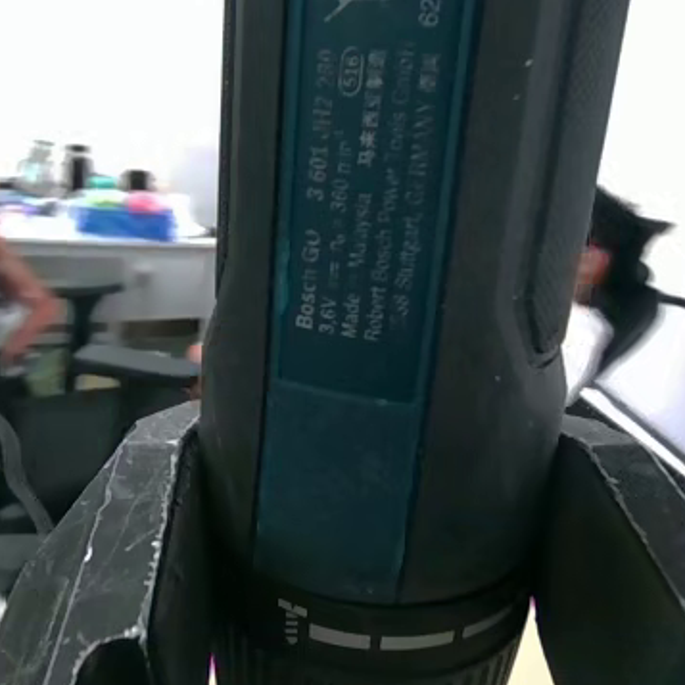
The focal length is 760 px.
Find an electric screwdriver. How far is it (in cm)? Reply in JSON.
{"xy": [425, 33], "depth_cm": 5.7}
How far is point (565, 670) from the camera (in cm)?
7.9
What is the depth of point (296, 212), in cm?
6.2
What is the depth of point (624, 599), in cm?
6.5
